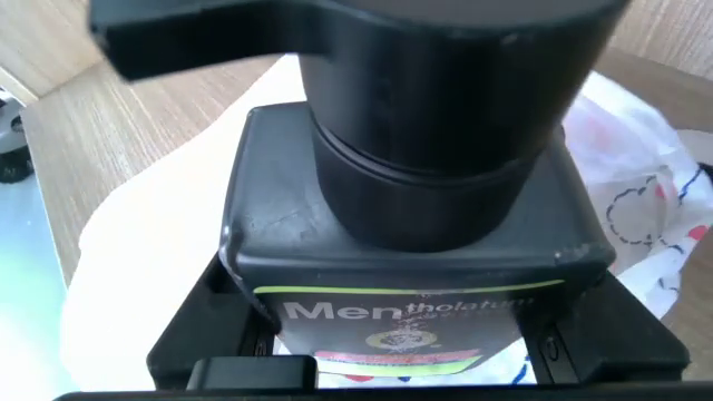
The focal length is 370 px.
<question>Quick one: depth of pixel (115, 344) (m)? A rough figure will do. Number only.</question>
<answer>0.19</answer>
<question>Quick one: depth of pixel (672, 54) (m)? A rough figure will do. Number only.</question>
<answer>0.26</answer>
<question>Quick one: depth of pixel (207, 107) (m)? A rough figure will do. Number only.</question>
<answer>0.39</answer>
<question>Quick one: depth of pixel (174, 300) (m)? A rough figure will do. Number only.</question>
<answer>0.21</answer>
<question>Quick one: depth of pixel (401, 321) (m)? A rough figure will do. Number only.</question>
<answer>0.08</answer>
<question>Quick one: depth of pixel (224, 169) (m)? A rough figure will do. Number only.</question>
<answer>0.22</answer>
